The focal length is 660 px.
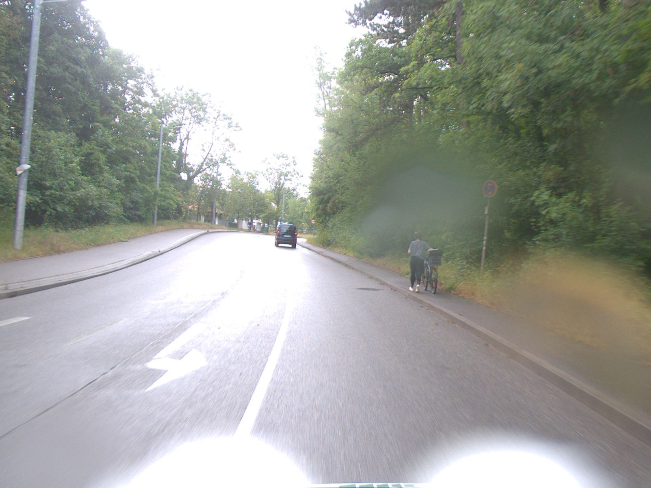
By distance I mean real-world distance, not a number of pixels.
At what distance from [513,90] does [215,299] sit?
8036 mm

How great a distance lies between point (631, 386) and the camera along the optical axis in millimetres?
6386

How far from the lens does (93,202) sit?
34733 millimetres

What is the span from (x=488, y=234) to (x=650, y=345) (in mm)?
10750

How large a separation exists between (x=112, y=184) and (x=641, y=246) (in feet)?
112

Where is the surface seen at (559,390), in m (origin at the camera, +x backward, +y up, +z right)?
(-6.78, -1.46, 2.45)

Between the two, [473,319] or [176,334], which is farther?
[473,319]

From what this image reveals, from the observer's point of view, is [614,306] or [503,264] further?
[503,264]

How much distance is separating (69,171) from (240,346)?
30286 millimetres

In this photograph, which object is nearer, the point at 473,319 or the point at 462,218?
the point at 473,319

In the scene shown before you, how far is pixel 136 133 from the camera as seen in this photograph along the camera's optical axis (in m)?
55.6

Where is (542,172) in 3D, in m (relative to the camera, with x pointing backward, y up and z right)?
(-13.93, 1.47, 4.67)

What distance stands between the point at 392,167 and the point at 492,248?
37.1ft

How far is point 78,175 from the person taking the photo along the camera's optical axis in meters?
36.4

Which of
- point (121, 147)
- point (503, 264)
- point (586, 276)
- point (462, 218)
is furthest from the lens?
point (121, 147)

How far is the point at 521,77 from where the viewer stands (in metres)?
11.7

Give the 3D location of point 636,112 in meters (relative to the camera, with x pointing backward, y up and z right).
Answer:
(-13.08, 2.57, 6.34)

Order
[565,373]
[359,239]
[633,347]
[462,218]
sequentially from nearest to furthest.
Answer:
[565,373] < [633,347] < [462,218] < [359,239]

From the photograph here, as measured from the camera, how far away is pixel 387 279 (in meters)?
21.6

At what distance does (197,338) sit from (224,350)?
3.62 ft

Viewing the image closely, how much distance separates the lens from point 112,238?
36281 mm

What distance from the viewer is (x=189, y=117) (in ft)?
254

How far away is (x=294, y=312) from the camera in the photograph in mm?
13536
